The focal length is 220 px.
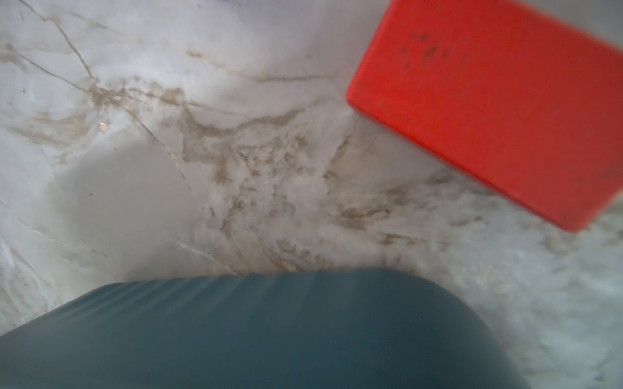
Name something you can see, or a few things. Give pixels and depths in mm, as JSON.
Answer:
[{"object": "red block", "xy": [488, 111], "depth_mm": 44}, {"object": "blurred box wall", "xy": [269, 320], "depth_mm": 66}]

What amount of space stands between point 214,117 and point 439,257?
10.5 cm

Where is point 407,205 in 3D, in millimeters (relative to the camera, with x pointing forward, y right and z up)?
(81, 37, -4)

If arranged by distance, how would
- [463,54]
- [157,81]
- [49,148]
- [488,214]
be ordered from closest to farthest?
[463,54] → [488,214] → [157,81] → [49,148]

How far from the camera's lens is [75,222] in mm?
138

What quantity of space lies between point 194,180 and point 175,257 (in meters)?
0.05

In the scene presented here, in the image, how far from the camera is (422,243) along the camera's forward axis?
0.270ft

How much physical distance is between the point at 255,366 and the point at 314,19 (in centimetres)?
9.6

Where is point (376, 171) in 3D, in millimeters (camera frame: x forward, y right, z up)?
(81, 26, 7)

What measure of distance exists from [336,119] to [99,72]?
11.7 centimetres

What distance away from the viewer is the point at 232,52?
0.278 ft

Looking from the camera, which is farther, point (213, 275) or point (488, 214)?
point (213, 275)

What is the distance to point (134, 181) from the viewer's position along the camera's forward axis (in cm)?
11.6

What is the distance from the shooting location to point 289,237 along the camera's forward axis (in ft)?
0.32

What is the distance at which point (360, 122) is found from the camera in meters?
0.08

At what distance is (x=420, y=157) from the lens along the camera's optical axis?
7.6 cm

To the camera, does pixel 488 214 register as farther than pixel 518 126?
Yes

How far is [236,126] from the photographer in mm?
92
